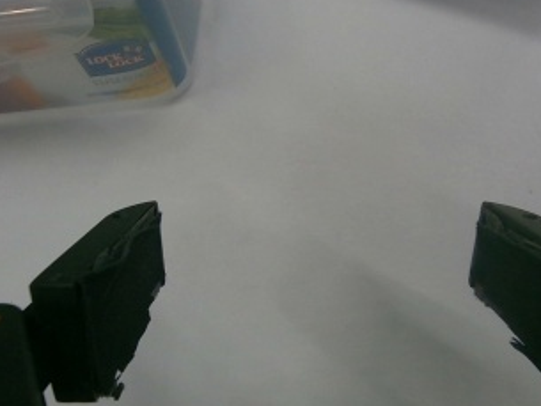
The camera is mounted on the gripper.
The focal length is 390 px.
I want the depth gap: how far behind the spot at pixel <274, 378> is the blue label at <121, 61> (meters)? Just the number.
0.039
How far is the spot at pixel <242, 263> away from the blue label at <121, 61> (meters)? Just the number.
0.102
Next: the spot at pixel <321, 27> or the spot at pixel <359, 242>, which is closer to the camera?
spot at pixel <359, 242>
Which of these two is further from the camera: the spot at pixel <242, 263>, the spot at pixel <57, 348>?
spot at pixel <242, 263>
